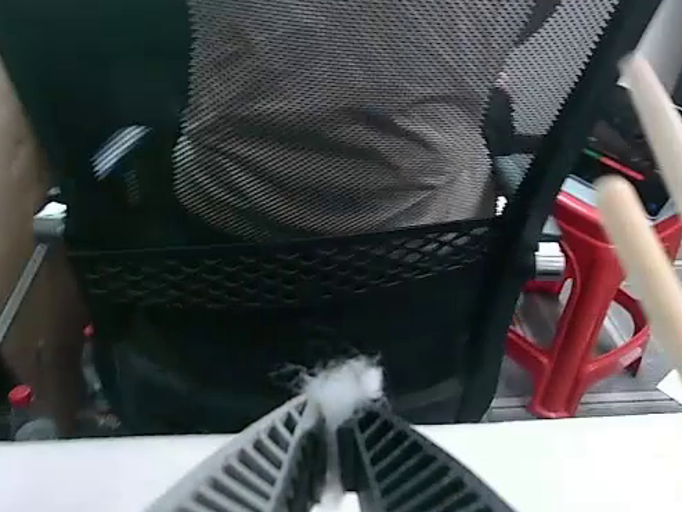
<question>Give me the depth of the red stool at (587, 309). Report lengths in cm. Number only.</question>
<answer>117.3</answer>
<question>what is distance of the point at (667, 406) to the camera
Report lengths in cm. Number only.</question>
<answer>139.5</answer>
<question>Which is nearer to us in this shot, the point at (466, 359) or the point at (591, 392)?</question>
<answer>point at (466, 359)</answer>
